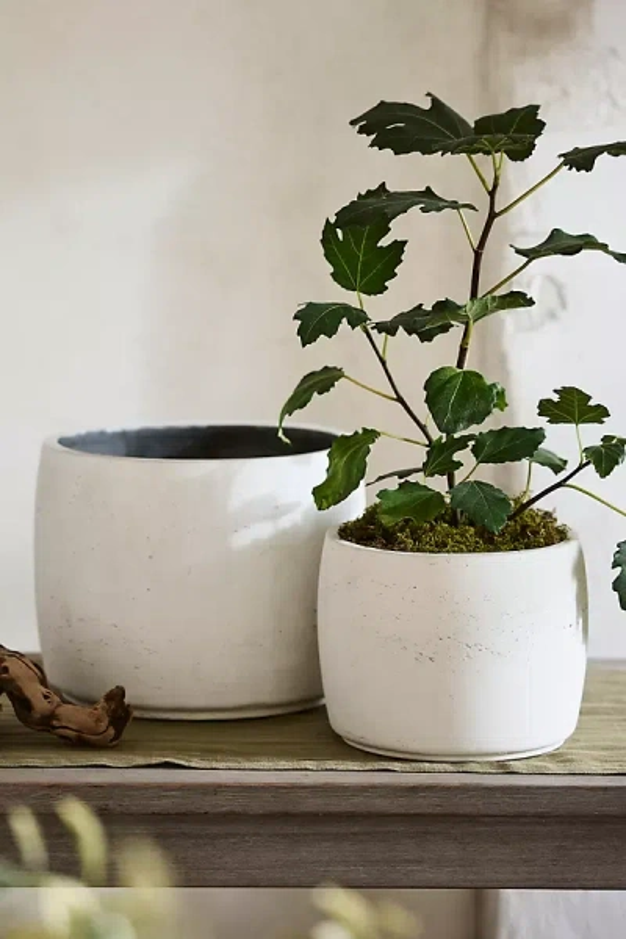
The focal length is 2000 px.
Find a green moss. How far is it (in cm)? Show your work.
Location: (454, 536)
Edges: (340, 534), (568, 534)
Size in the image = 568 - 340 = 228 px
True size ~ 20.2 cm
Depth = focal length * true size / size in the image = 2000 * 20.2 / 228 = 177.2 cm
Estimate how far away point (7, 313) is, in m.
2.42
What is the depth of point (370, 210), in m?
1.72
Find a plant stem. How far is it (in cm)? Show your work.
Location: (474, 282)
Edges: (456, 520), (493, 163)
Size in the image = sqrt((493 - 456)**2 + (520 - 163)**2) = 359 px
True size ~ 31.5 cm
Depth = focal length * true size / size in the image = 2000 * 31.5 / 359 = 175.5 cm
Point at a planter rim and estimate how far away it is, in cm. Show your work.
Location: (179, 426)
Edges: (41, 445), (345, 432)
Size in the image = sqrt((345 - 41)**2 + (445 - 432)**2) = 304 px
True size ~ 29.3 cm
Depth = focal length * true size / size in the image = 2000 * 29.3 / 304 = 192.8 cm
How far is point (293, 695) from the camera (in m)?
1.88
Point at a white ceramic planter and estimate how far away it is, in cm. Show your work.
Location: (183, 567)
Edges: (36, 510), (315, 620)
Size in the image = sqrt((315 - 36)**2 + (620 - 510)**2) = 300 px
True size ~ 27.6 cm
Depth = focal length * true size / size in the image = 2000 * 27.6 / 300 = 184.0 cm
